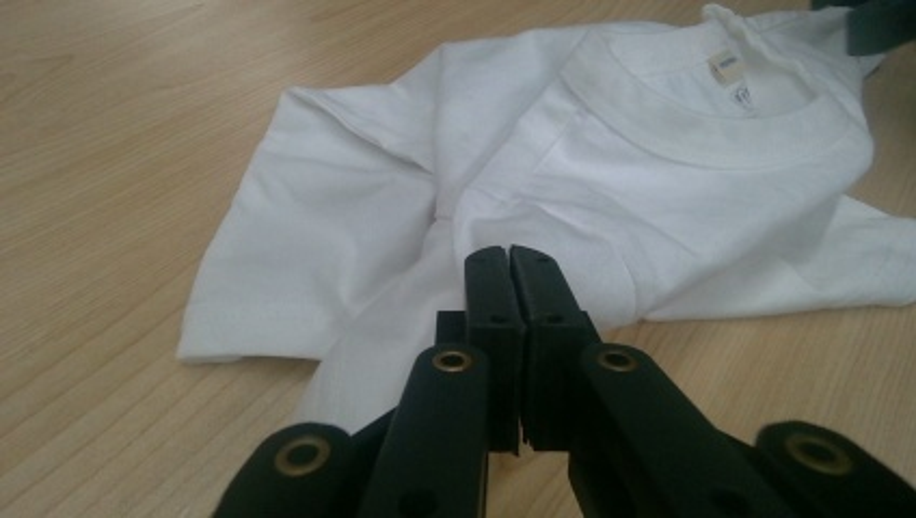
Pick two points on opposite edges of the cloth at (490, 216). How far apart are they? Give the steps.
True size: about 24.5 cm
Opposite edges: (194, 285), (868, 129)
Apparent size = sqrt((868 - 194)^2 + (285 - 129)^2) = 692 px
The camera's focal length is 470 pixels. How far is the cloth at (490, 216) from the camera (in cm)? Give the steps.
Distance = focal length * true size / apparent size = 470 * 24.5 / 692 = 16.6 cm
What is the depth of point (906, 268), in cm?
18.8
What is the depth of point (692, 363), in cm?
16.7
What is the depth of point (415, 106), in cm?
21.0
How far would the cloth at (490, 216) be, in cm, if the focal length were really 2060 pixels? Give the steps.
Distance = focal length * true size / apparent size = 2060 * 24.5 / 692 = 72.9 cm
